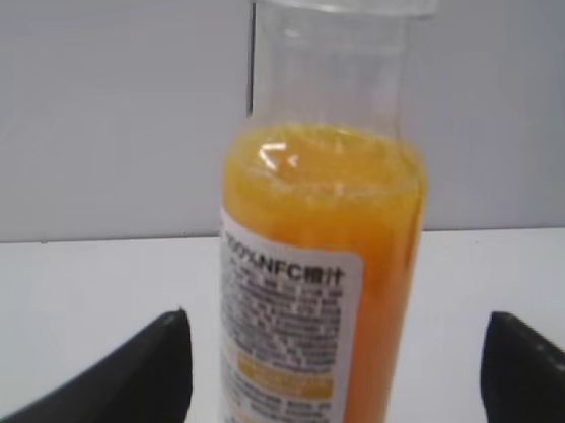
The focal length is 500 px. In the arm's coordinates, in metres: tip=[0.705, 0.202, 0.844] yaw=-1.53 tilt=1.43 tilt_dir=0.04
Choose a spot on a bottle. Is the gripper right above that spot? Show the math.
Bottle: pixel (320, 291)
Going straight down, the gripper lands at: (334, 345)
Offset right in the picture ≈ -0.004 m
Offset up in the picture ≈ -0.004 m
Picture right, in the arm's axes = (cos(yaw), sin(yaw)) = (cos(-1.53), sin(-1.53)) = (0.041, -0.999)
Picture up, in the arm's axes = (-sin(yaw), cos(yaw)) = (0.999, 0.041)
Move = offset right × picture right + offset up × picture up = -0.004 × (0.041, -0.999) + (-0.004) × (0.999, 0.041) = (-0.004, 0.004) m
Target = tip + move = (0.705, 0.202) + (-0.004, 0.004) = (0.701, 0.206) m
Length of the move = √((-0.004)² + 0.004²) = 0.006 m
Lined up (within 0.02 m)? 0.006 < 0.02, so yes
